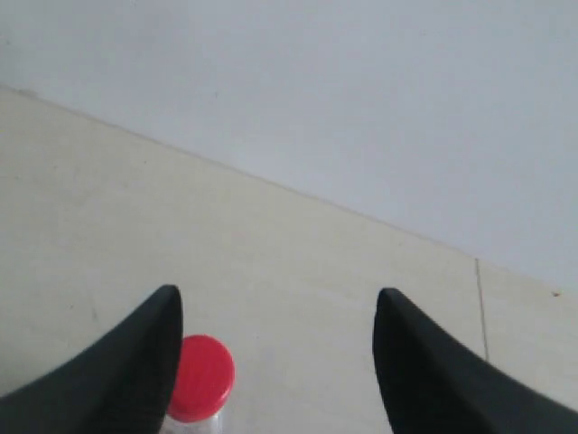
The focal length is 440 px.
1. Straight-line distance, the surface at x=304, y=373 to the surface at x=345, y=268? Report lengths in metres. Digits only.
0.134
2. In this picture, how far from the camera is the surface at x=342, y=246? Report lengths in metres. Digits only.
0.535
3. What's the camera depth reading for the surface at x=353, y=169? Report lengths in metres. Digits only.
0.501
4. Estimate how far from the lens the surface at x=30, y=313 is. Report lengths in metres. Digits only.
0.392
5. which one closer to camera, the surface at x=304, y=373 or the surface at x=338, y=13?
surface at x=338, y=13
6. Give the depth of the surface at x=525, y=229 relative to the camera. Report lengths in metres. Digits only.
0.513
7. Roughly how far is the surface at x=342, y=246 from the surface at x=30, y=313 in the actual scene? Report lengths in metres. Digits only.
0.327
